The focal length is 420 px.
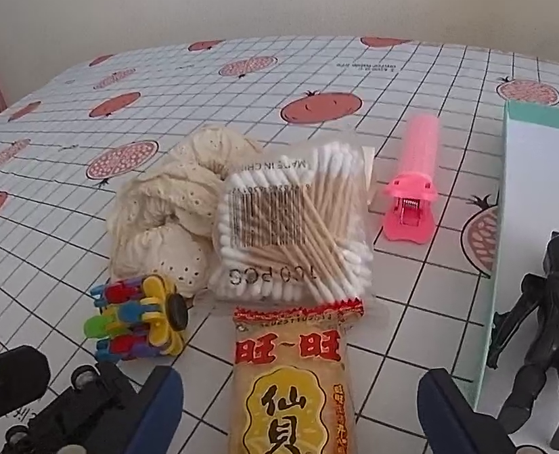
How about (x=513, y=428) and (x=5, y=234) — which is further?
(x=5, y=234)

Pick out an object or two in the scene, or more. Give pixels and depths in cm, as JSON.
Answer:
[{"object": "cracker packet", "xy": [294, 425], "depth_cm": 12.0}]

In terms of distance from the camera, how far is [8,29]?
3.169 ft

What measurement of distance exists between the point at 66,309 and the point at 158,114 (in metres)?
0.257

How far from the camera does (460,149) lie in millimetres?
263

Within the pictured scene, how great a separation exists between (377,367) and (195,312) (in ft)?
0.299

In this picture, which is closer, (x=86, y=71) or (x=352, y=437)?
(x=352, y=437)

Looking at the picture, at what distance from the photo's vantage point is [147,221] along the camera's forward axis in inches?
8.73

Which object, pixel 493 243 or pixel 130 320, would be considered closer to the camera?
pixel 130 320

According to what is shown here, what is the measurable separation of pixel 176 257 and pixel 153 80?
1.325 ft

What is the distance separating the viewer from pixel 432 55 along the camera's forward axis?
1.359 feet

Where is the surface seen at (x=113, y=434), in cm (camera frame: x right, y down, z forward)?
(-3.5, 4.2, 7.4)

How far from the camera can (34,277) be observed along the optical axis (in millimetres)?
247

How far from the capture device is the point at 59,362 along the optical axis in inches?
7.40

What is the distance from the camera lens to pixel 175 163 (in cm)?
21.5

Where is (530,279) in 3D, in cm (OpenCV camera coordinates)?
(10.1, 2.0, 14.4)

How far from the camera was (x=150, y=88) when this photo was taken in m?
0.497

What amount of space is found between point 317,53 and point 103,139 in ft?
0.859
